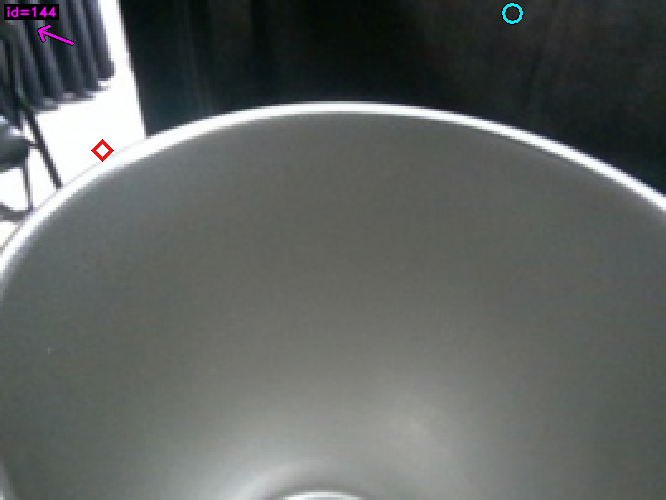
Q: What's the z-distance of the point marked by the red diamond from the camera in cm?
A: 183.6
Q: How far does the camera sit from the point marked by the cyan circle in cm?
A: 106.9
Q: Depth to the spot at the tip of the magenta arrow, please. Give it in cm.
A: 193.3
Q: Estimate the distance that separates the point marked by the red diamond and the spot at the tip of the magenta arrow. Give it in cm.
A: 57.4
